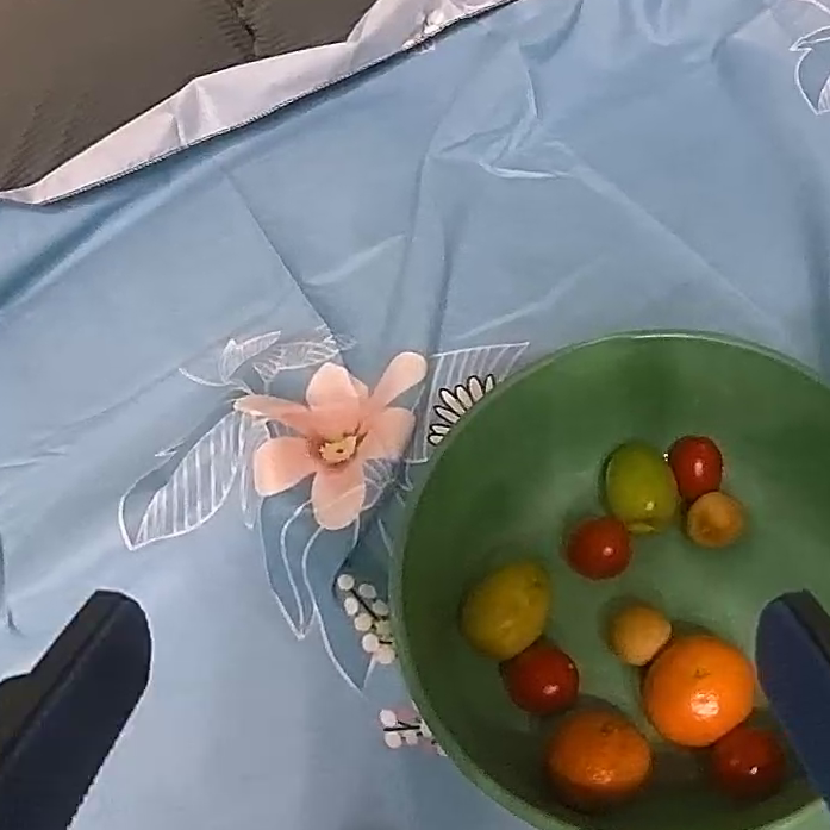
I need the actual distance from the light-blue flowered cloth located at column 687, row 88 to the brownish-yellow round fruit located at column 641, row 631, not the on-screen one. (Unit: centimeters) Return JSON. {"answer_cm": 43.2}
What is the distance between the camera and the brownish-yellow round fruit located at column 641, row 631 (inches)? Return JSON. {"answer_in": 11.2}
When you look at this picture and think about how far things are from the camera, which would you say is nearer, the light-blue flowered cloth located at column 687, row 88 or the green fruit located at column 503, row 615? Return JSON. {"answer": "green fruit"}
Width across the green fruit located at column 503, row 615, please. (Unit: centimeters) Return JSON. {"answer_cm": 4.2}
